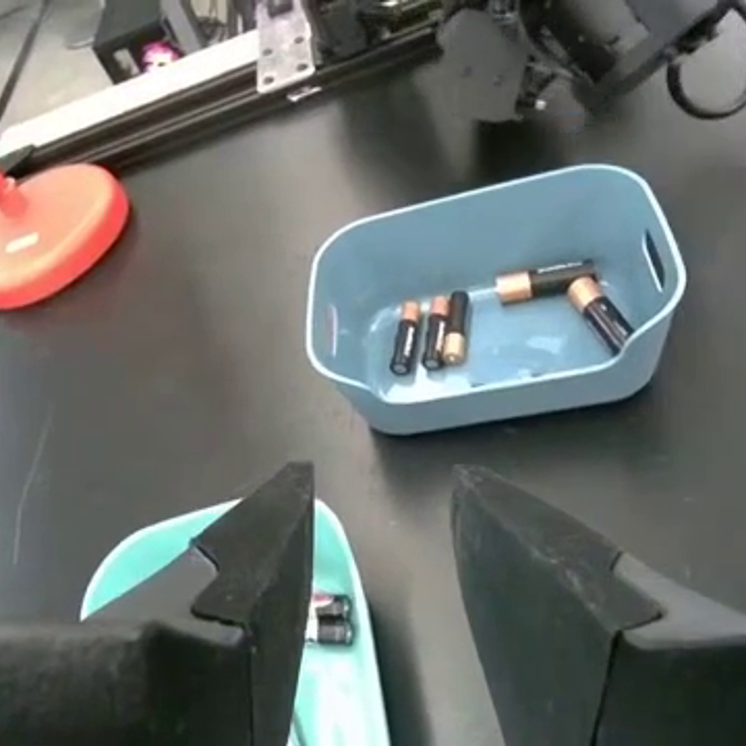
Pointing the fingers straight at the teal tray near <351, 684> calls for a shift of 0.0 cm to the left and 14.5 cm down.
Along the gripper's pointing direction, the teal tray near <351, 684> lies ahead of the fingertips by 10.7 cm.
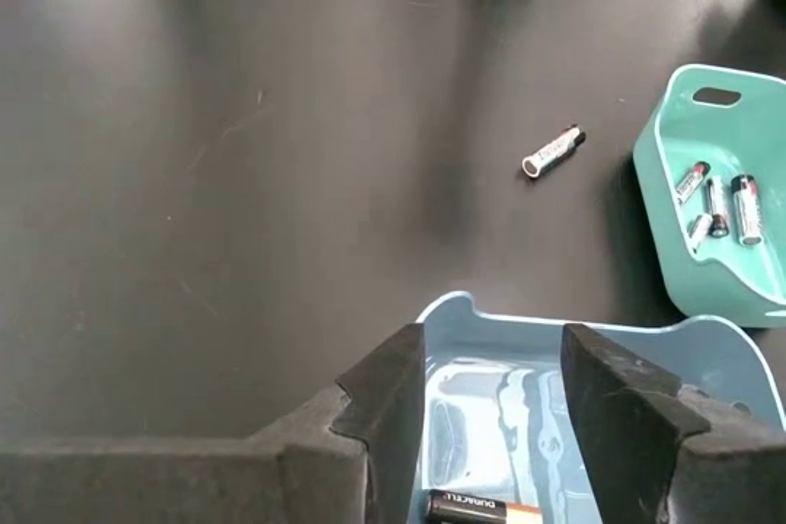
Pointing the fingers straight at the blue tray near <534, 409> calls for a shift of 3.3 cm to the right and 8.6 cm down.
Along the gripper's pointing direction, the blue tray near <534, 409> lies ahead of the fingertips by 8.8 cm.
